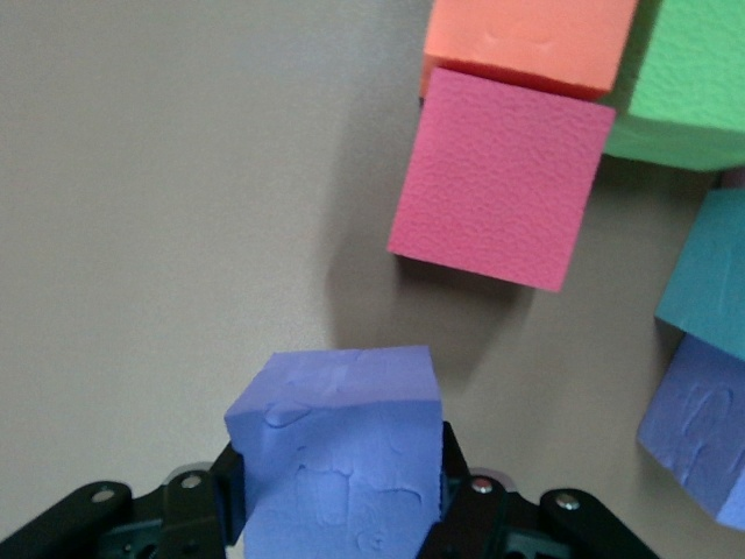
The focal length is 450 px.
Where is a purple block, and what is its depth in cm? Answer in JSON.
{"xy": [334, 430], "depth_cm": 12.2}
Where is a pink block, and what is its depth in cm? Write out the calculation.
Pixel: (505, 157)
Edges: (477, 271), (524, 89)
Size in pixels = √((524 − 477)² + (271 − 89)²) = 188 px
Actual size ≈ 5.9 cm
Distance from the camera = focal length × actual size / size in pixels = 450 × 5.9 / 188 = 14.1 cm
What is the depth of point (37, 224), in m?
0.224
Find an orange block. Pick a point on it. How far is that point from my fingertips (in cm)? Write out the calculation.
Where the fingertips would meet: at (347, 455), depth ≈ 16.4 cm
Orange block: at (560, 47), depth ≈ 13.7 cm
Forward = object depth − fingertip depth = 13.7 − 16.4 = -2.7 cm
Right of the fingertips ≈ 6.7 cm
Down from the fingertips ≈ -13.5 cm
Total distance = √(forward² + right² + down²) = √((-2.7)² + 6.7² + (-13.5)²) = 15.3 cm
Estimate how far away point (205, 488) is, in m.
0.110
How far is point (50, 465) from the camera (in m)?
0.251
